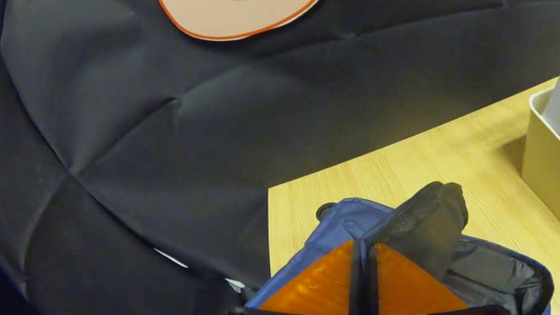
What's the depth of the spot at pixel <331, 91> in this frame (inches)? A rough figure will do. About 19in
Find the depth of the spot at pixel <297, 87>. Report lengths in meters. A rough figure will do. About 0.48m
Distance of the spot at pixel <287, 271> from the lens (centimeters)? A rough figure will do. About 38cm
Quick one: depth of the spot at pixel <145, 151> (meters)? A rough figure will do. About 0.49m
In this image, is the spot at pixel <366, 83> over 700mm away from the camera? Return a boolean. False
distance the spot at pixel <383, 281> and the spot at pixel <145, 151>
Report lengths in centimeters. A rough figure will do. About 51cm
